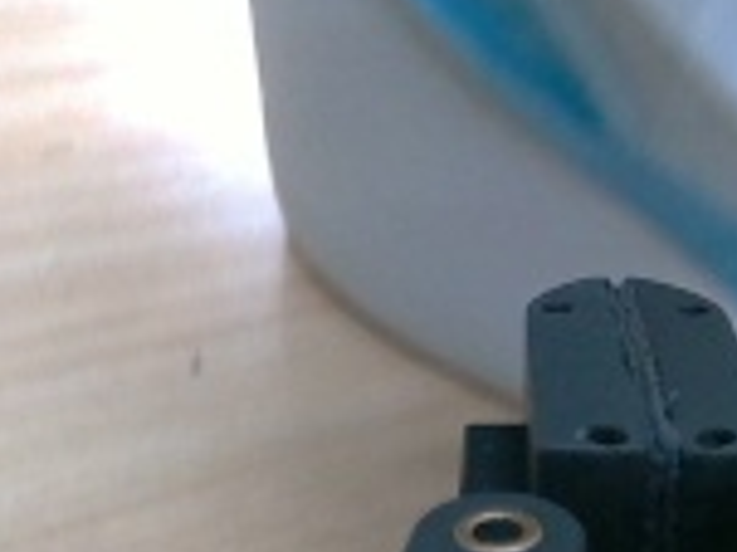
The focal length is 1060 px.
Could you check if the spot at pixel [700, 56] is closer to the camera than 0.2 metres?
Yes.
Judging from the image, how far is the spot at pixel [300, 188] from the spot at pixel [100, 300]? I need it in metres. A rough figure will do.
0.06 metres.
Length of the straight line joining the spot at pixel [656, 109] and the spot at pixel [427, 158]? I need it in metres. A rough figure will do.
0.06 metres.
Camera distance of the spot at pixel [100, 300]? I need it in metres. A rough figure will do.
0.26 metres.
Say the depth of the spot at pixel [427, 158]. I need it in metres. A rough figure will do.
0.20 metres.
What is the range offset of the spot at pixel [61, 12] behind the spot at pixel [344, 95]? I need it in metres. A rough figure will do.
0.15 metres.
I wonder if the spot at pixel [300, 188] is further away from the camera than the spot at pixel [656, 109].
Yes.
